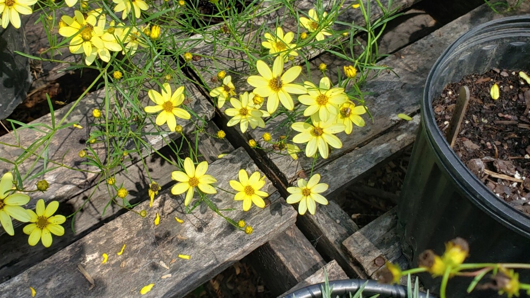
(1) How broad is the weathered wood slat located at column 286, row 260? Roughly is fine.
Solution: Approx. 39 mm.
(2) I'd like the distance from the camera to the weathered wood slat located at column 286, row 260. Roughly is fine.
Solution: Approx. 646 mm.
